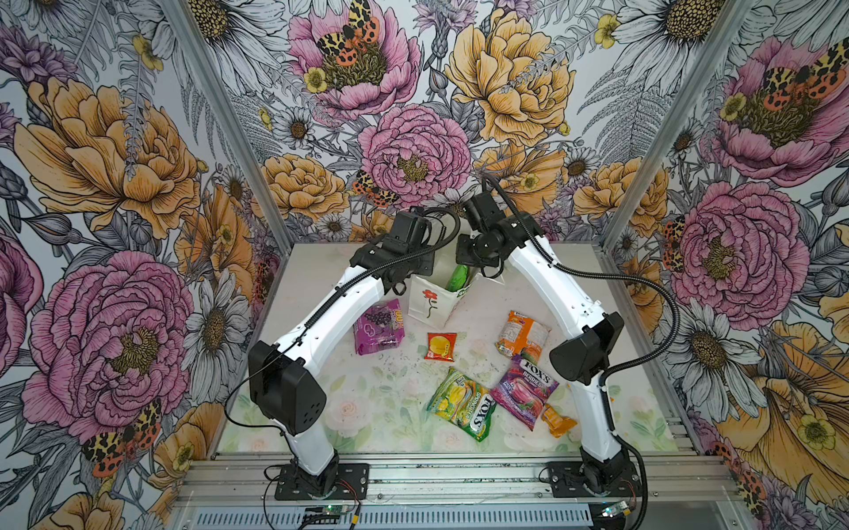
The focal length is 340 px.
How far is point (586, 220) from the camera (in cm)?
120.8
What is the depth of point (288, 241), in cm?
122.5
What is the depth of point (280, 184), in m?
1.067
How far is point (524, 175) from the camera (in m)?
1.059
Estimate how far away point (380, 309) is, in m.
0.979
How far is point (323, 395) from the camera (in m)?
0.492
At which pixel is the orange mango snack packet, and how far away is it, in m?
(522, 335), 0.953 m
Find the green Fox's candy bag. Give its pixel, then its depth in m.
(458, 399), 0.846 m
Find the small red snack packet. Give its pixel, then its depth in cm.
(441, 346), 94.6 cm
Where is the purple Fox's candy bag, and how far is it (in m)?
(523, 391), 0.859 m
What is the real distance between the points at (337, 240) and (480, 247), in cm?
73.3
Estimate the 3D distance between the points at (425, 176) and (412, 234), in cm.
49.6
